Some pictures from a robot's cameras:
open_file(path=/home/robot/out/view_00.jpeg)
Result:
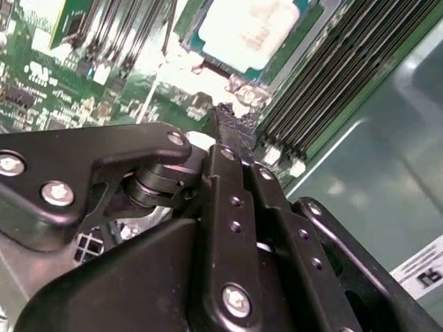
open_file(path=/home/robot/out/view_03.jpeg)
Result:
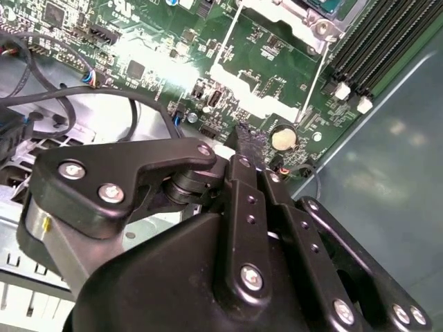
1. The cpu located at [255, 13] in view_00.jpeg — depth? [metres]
It's about 0.181 m away.
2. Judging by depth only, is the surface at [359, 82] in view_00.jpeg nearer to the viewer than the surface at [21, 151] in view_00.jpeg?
no
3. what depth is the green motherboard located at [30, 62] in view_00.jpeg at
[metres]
About 0.199 m from the camera.
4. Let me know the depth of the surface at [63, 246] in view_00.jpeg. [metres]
About 0.071 m from the camera.
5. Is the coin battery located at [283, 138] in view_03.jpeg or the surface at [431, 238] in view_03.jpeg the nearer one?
Should be the surface at [431, 238] in view_03.jpeg.
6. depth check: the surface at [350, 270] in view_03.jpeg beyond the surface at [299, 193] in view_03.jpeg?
no
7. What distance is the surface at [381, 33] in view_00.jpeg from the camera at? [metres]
Close to 0.196 m.
